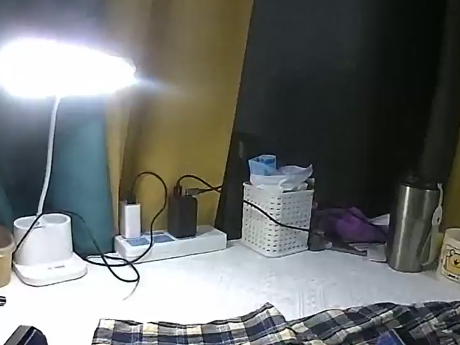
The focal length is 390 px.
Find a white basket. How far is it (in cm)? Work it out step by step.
Location: (270, 239)
Endpoints: (242, 218), (309, 225)
Size in the image = √((309 - 242)² + (225 - 218)²) = 67 px
Actual size ≈ 12.0 cm
Distance = focal length · actual size / size in the image = 390 · 12.0 / 67 = 69.9 cm
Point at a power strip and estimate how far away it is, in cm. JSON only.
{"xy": [210, 239], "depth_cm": 67.0}
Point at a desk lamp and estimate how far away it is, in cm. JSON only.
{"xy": [29, 67], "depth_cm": 35.0}
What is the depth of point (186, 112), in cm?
61.0
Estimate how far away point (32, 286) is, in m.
0.485
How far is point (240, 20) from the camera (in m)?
0.561
